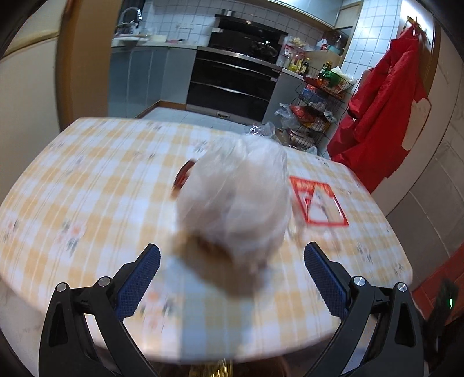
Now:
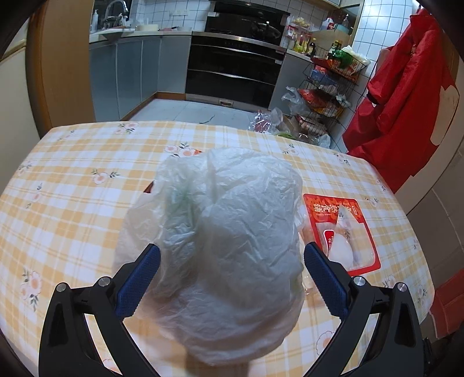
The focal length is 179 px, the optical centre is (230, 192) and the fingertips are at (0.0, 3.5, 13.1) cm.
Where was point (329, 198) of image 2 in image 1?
[308, 181]
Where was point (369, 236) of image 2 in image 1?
[342, 213]
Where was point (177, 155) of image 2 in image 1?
[199, 149]
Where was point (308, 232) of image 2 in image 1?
[293, 199]
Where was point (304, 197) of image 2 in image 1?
[290, 178]
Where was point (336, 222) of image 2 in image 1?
[312, 196]
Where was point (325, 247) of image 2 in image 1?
[305, 208]
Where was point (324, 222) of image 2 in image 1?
[304, 193]
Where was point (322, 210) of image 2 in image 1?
[302, 185]
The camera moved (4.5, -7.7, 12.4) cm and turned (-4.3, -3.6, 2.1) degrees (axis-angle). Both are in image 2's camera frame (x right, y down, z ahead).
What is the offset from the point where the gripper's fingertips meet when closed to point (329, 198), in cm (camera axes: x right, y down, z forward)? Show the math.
In image 1: (308, 181)
Lens distortion: too large to triangulate
Depth ≈ 26.8 cm
Right of the camera ≈ 16.7 cm
Down from the camera ≈ 1.0 cm
Offset = (right, down, depth) - fingertips = (16.7, 1.0, 26.8) - (0.0, 3.5, 13.1) = (16.7, -2.5, 13.7) cm
If I closed now, would that point be between the fingertips? no
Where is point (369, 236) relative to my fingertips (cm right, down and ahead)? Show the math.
In image 1: (342, 213)
Lens distortion: too large to triangulate
Depth ≈ 22.1 cm
Right of the camera ≈ 22.9 cm
Down from the camera ≈ 7.2 cm
Offset = (right, down, depth) - fingertips = (22.9, 7.2, 22.1) - (0.0, 3.5, 13.1) = (22.9, 3.7, 9.0) cm
If I closed now, would that point be between the fingertips? no
